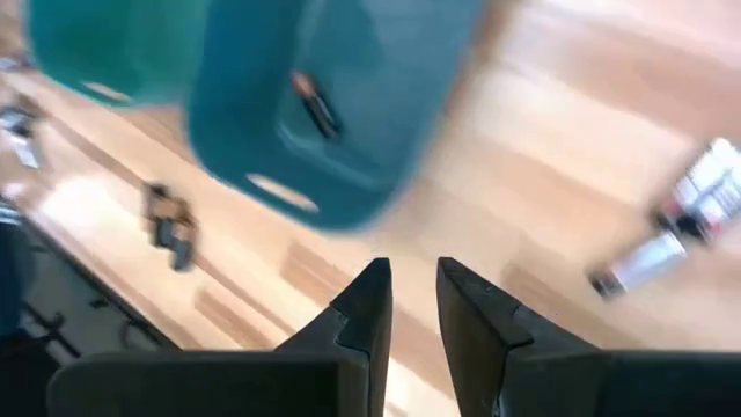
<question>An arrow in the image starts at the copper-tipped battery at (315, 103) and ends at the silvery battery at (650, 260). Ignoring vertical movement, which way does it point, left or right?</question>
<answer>right</answer>
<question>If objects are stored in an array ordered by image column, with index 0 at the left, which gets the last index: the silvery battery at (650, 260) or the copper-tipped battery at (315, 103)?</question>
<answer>the silvery battery</answer>
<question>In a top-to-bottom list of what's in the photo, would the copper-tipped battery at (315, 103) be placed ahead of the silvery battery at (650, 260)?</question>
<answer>yes</answer>
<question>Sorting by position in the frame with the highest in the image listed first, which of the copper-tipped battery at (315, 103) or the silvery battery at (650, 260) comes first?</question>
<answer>the copper-tipped battery</answer>
